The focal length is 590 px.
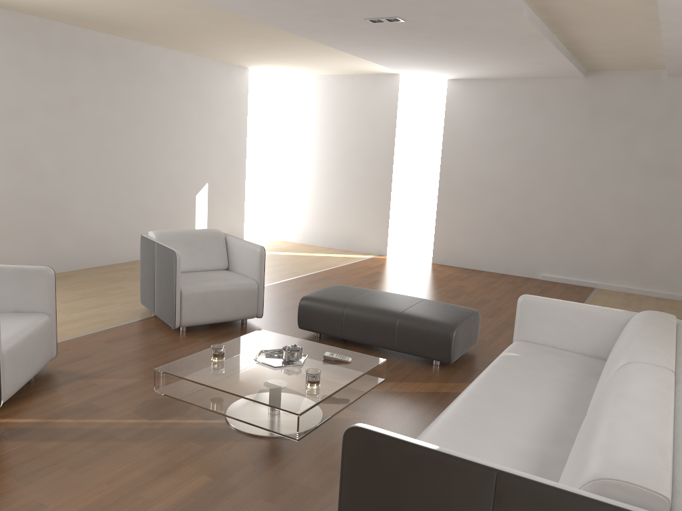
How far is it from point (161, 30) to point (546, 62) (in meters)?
4.03

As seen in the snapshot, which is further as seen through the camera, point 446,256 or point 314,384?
point 446,256

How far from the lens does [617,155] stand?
23.0 ft

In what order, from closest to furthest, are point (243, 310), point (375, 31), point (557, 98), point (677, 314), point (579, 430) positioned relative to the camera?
1. point (579, 430)
2. point (243, 310)
3. point (375, 31)
4. point (677, 314)
5. point (557, 98)

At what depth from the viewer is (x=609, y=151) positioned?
7045 mm

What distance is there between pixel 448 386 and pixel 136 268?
171 inches

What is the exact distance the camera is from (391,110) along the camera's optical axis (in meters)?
8.36

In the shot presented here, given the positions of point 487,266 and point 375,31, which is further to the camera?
point 487,266

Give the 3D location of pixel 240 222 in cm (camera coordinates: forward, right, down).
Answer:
(894, -152, -50)

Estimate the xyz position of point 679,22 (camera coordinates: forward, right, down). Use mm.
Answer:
(4212, 2415, -1665)

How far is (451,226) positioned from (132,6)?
482cm

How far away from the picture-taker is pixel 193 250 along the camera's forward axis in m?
5.09

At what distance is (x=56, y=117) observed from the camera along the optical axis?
6.10m

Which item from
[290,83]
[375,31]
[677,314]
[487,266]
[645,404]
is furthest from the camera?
[290,83]

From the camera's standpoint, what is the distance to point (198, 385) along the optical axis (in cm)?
316

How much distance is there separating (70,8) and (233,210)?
3845 mm

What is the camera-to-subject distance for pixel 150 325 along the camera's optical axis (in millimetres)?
4747

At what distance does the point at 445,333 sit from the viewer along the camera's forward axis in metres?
4.05

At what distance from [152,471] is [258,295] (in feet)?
7.63

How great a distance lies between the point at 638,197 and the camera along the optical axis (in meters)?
6.95

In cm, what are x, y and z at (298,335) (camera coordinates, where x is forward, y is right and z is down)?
(472, -34, 64)

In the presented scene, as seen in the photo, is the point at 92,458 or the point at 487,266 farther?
the point at 487,266

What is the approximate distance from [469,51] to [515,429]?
14.4ft
